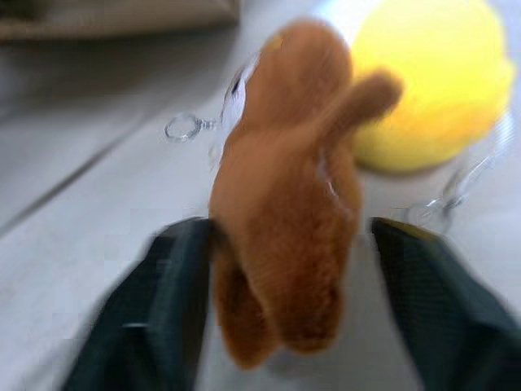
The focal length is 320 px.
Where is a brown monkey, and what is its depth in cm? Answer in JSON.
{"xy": [285, 204], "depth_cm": 7.2}
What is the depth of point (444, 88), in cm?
10.1
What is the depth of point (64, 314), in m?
0.115
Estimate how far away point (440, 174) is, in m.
0.129
